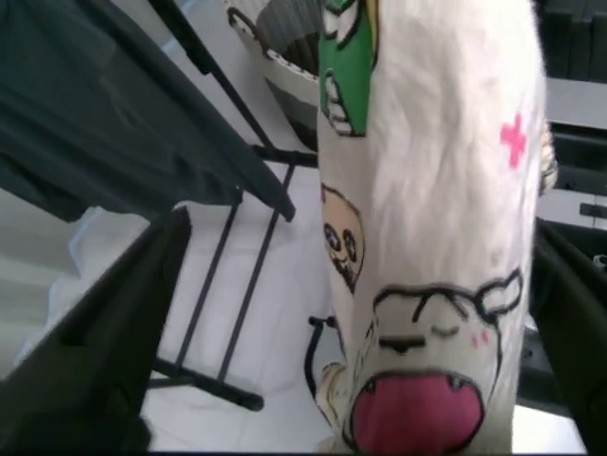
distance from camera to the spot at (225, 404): 44.8 in
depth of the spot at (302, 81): 33.9 in
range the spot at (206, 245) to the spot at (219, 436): 21.9 in
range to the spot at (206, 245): 51.6 in
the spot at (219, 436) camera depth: 43.9 in
